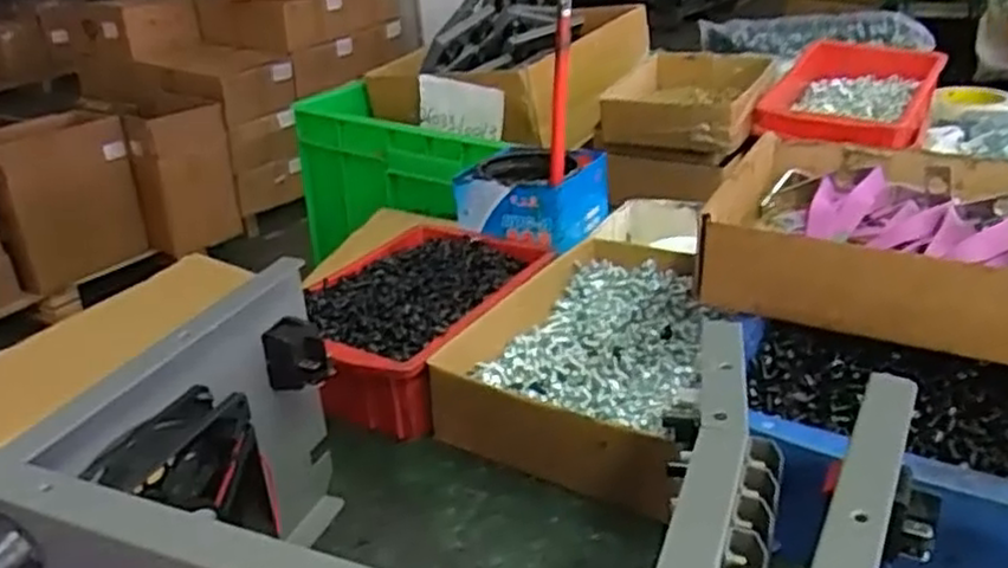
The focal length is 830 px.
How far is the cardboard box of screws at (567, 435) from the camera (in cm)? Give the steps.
Opposite edges: (599, 239), (599, 500)
Actual span ≈ 17.2 cm
Span in pixels = 500 − 239 = 261 px
Distance = focal length × actual span / span in pixels = 830 × 17.2 / 261 = 54.7 cm
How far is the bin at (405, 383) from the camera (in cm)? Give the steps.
Opposite edges: (465, 231), (333, 416)
Actual span ≈ 16.3 cm
Span in pixels = √((465 − 333)² + (416 − 231)²) = 227 px
Distance = focal length × actual span / span in pixels = 830 × 16.3 / 227 = 59.6 cm
